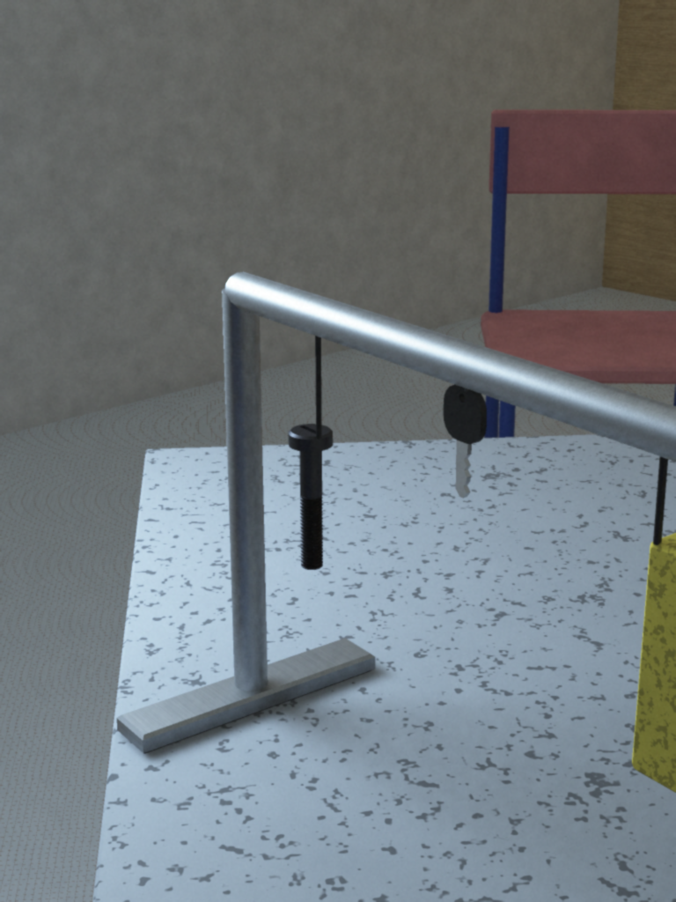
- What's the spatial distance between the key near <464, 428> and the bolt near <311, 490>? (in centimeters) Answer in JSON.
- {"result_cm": 13}
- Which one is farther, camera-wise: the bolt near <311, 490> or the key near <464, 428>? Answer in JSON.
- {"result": "bolt"}
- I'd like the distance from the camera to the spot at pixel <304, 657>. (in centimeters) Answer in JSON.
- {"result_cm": 84}
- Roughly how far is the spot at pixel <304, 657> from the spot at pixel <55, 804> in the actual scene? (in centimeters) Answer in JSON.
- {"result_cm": 124}
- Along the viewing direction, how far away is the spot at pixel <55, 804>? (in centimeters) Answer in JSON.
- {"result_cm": 196}
